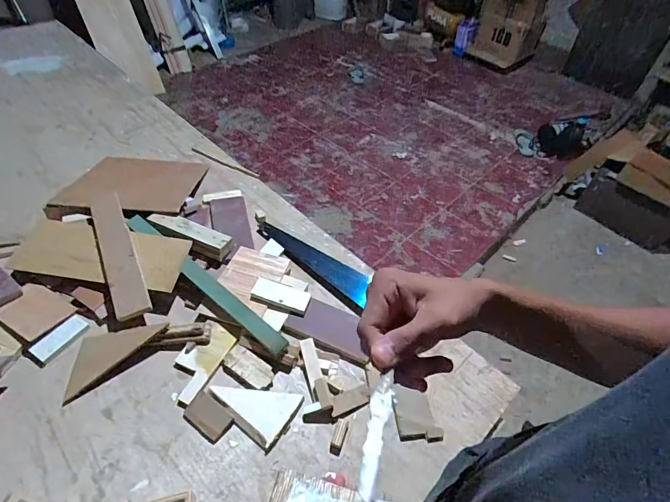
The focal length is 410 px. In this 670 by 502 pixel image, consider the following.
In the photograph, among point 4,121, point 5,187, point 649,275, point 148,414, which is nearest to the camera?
point 148,414

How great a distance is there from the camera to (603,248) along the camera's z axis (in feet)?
6.688

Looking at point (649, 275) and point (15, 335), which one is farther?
point (649, 275)

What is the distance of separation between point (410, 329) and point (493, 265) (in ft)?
5.660

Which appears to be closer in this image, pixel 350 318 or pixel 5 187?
pixel 350 318

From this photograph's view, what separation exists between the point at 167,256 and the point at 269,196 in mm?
377

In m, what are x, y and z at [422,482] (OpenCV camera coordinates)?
(0.151, 0.401, 0.703)

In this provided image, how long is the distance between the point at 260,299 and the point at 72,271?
41.4 centimetres

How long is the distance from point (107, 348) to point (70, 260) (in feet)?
0.817

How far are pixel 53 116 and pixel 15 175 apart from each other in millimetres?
376

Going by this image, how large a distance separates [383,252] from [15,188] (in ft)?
4.307

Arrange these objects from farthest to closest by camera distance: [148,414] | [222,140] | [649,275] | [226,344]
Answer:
[222,140]
[649,275]
[226,344]
[148,414]

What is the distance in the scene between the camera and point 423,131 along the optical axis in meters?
2.535

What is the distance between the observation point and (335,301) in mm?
911

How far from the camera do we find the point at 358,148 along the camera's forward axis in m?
2.415

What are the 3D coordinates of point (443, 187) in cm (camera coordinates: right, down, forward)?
(56.9, -33.1, 212.7)

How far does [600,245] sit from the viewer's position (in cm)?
205.2

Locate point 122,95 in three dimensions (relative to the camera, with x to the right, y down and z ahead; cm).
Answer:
(-80.4, -58.8, 153.5)

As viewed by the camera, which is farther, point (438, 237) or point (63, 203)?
point (438, 237)

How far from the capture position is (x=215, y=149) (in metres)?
1.321

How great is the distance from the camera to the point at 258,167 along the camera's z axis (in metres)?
2.295

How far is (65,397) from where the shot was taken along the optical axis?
0.734m

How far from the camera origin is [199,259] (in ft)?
3.129
